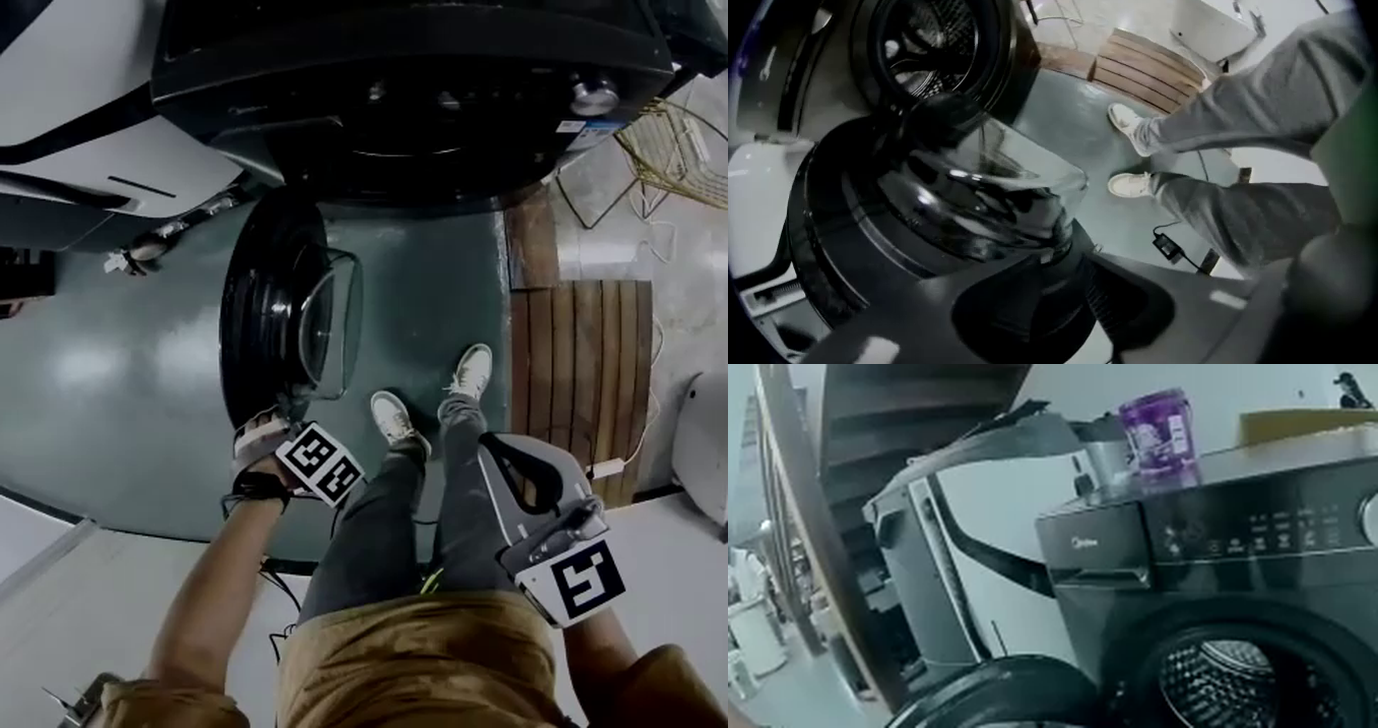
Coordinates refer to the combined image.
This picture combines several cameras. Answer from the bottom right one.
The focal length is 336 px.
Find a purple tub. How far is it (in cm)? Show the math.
Location: (1154, 432)
Endpoints: (1129, 442), (1192, 425)
Size in pixels = sqrt((1192 - 1129)**2 + (442 - 425)**2) = 65 px
Real size ~ 14.7 cm
Distance = focal length * real size / size in pixels = 336 * 14.7 / 65 = 76.0 cm
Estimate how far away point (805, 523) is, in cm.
134.2
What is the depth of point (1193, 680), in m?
0.73
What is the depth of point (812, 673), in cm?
265.1
